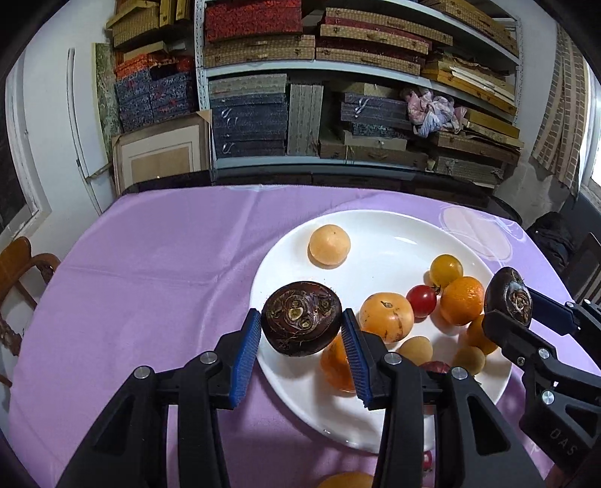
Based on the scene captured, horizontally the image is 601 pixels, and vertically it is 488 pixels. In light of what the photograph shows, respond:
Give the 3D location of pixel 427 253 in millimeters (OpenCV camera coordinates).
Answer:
(155, -3, 254)

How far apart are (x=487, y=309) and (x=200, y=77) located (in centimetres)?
131.3

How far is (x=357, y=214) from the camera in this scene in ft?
0.892

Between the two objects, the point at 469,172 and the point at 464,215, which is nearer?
the point at 464,215

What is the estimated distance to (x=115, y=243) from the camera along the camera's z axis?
28.6 cm

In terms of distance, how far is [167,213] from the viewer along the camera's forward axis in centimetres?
34.3

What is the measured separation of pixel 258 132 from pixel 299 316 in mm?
1185

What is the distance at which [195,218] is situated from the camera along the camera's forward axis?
329mm

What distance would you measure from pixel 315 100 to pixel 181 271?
1093 millimetres

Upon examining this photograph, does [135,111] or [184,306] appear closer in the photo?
[184,306]

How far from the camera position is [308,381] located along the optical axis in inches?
5.94

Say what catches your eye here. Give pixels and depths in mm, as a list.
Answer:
- plate (375,233): 272 mm
- dark fruit (301,317): 111 mm

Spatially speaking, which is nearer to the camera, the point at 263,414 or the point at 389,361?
the point at 389,361

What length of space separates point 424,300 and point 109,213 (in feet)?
1.850

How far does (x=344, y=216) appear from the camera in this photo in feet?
0.876

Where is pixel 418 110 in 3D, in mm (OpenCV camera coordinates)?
(597, -744, 902)

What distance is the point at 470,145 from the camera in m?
0.907

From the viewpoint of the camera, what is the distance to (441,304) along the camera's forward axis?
0.599ft
